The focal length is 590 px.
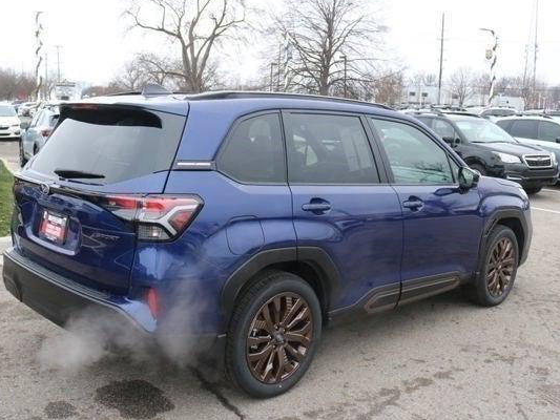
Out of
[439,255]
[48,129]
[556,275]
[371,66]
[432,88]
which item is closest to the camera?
[439,255]

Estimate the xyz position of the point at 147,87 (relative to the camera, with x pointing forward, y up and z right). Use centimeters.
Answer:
(373, 78, -84)

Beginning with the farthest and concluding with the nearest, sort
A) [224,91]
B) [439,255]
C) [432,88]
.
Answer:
[432,88] > [439,255] > [224,91]

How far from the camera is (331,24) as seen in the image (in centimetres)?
3693

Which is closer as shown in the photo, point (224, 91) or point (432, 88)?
point (224, 91)

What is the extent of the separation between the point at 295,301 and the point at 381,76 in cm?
3691

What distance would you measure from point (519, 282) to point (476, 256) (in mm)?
1517

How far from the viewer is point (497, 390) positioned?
3706 mm

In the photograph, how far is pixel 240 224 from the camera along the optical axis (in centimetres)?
315

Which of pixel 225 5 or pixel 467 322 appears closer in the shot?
pixel 467 322

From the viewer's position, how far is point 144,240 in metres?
2.93

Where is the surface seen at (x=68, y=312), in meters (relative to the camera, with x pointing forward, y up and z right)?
(3.17, -0.55, -1.14)

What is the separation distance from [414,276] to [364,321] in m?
0.72

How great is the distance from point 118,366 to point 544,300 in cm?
394

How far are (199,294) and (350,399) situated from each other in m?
1.18

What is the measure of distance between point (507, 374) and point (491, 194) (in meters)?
1.66

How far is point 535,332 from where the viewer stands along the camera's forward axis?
4745 mm

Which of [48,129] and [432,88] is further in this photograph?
[432,88]

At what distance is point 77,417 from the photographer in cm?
316

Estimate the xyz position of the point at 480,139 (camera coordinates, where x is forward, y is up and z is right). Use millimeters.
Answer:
(12858, 1538, 4346)

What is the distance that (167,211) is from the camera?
115 inches

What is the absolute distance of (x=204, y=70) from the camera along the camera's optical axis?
5307 centimetres

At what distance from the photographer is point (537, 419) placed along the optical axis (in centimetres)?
337
